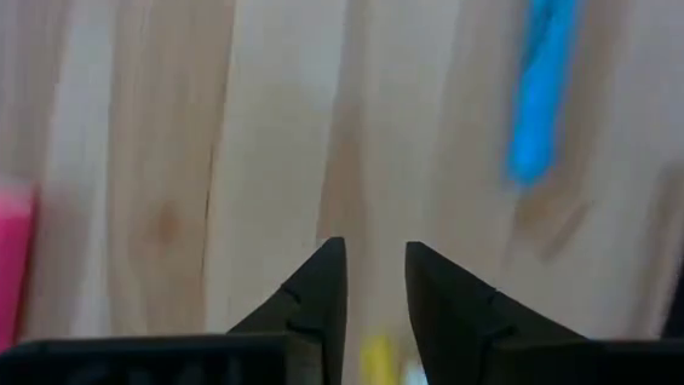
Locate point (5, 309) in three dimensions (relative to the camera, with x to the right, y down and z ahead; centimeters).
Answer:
(-13.0, 4.5, 15.1)

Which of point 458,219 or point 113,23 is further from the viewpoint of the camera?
point 458,219

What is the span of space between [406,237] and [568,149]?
0.287 ft

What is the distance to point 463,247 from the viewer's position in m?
0.185

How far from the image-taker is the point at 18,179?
6.01 inches

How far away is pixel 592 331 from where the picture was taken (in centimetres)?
20.3

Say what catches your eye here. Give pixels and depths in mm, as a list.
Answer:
- yellow marker [375, 365]: 188 mm

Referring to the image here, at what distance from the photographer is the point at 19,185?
15.3 centimetres

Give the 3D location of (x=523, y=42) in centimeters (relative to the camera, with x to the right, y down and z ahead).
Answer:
(8.0, -6.6, 17.1)

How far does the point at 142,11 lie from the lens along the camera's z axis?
0.149 m

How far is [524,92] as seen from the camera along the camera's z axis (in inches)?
6.37

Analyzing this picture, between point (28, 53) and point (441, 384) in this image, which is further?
point (28, 53)

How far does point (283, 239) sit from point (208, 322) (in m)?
0.050

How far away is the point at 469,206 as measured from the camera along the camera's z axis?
0.181 meters

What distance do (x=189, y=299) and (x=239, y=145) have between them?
0.231ft

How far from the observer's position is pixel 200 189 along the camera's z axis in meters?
0.163

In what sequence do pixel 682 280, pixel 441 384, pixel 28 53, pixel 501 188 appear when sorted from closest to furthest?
pixel 441 384 < pixel 28 53 < pixel 501 188 < pixel 682 280

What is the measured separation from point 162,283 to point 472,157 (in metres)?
0.147
